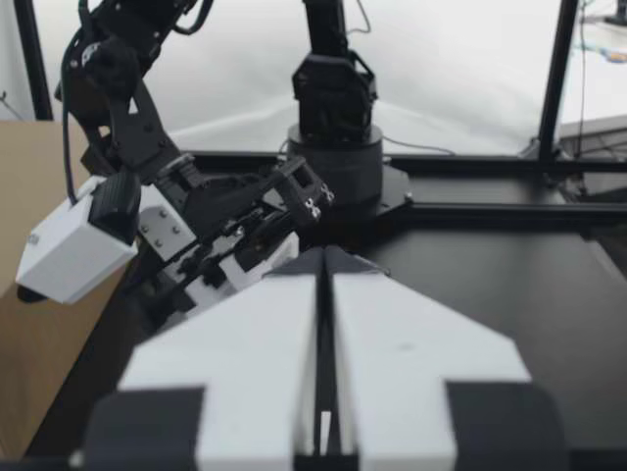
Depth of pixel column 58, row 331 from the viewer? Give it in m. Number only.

0.503

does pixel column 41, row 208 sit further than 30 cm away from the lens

Yes

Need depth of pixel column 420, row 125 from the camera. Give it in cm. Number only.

101.9

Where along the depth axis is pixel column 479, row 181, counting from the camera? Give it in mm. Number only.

879

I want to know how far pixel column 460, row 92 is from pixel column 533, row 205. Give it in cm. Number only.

26.5

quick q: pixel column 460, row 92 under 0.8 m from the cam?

No

